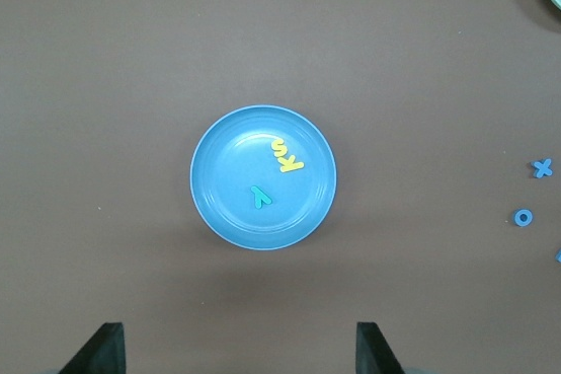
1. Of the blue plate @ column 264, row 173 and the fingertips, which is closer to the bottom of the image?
the fingertips
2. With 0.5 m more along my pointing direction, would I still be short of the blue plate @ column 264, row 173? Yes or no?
no
